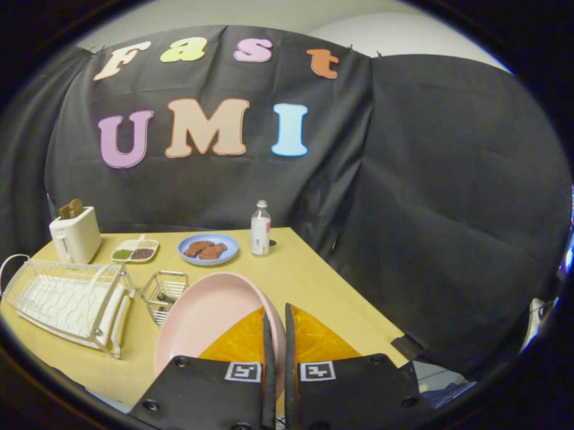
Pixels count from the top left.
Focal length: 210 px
Input: In this picture, how far from the camera is the spot at (311,265)?
Output: 654 mm
Input: Is it the spot at (242,152) or the spot at (326,321) that's farther from the camera?
Output: the spot at (242,152)
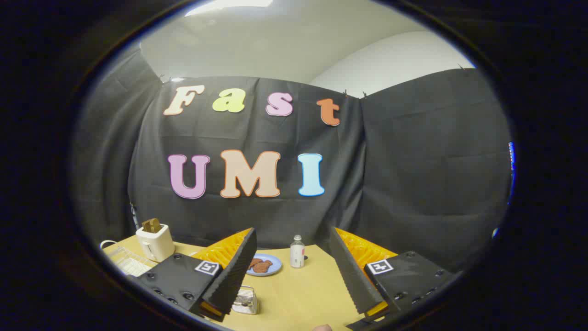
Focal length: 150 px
Input: In this picture, how far from the camera is the spot at (244,99)?
Output: 925 mm
Input: Is it the spot at (385,105) or the spot at (296,236) that's farther from the camera?
Output: the spot at (385,105)
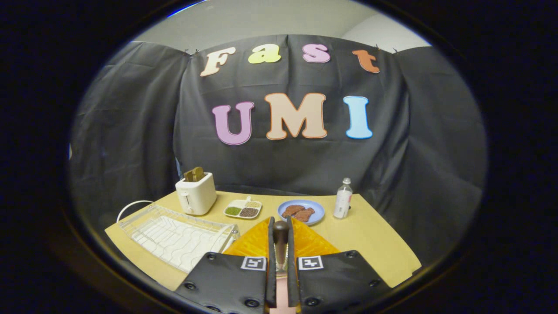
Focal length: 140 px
Input: In this picture, how far from the camera is the spot at (341,239)?
Output: 406 mm
Input: Is it the spot at (271,114) or the spot at (310,213) that's farther from the camera?
Output: the spot at (271,114)
